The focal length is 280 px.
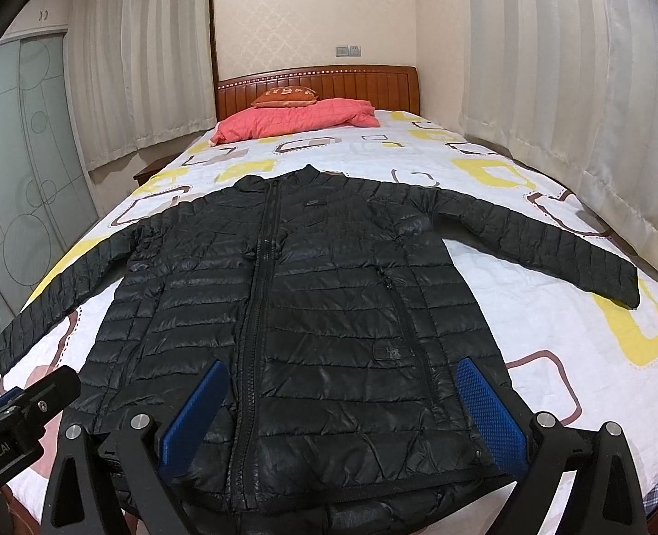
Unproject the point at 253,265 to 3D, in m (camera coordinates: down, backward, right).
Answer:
(-0.003, -0.382, -0.104)

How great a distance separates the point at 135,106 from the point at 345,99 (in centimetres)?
144.1

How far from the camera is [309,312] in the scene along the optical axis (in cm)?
29.5

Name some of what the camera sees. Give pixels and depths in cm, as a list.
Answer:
- red pillow [293,118]: 129.0 cm

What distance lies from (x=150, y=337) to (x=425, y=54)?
195.7 cm

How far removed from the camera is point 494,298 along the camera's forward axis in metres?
0.311

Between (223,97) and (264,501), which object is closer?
(264,501)

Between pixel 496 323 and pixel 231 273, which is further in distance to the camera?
pixel 231 273

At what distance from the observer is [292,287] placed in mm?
331

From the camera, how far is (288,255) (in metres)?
0.393

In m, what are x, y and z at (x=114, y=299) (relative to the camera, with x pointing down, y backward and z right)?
(0.044, -0.341, -0.336)

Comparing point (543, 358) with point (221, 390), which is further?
point (543, 358)

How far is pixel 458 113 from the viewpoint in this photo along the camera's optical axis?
1.148m

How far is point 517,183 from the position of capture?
0.612m

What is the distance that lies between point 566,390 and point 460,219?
0.938 feet

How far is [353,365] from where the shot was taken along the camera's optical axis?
245 millimetres

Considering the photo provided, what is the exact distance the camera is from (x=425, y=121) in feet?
4.720

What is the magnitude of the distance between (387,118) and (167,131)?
1.487 meters
